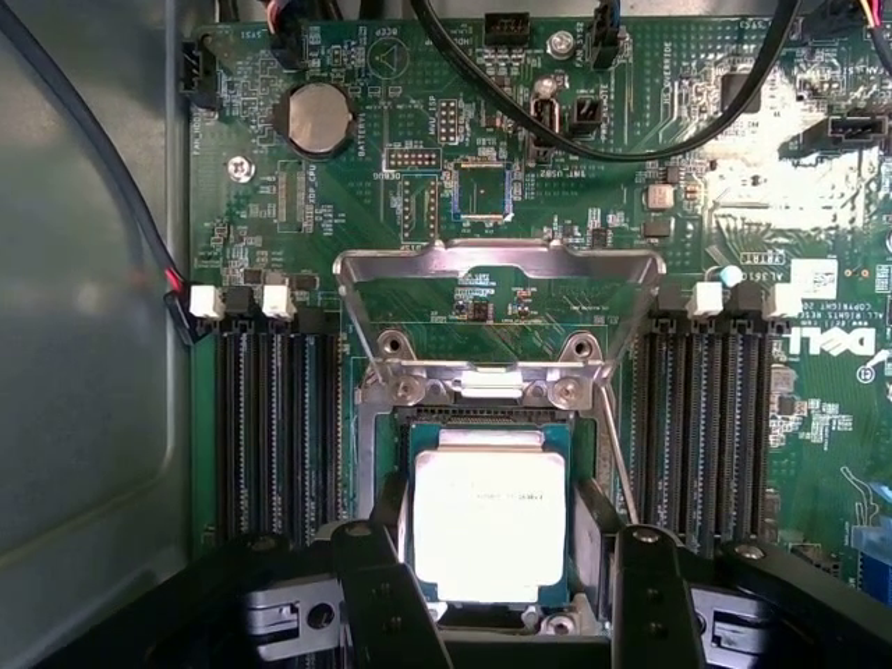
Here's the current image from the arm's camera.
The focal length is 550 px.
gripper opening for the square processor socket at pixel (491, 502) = 39 mm
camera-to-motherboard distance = 164 mm
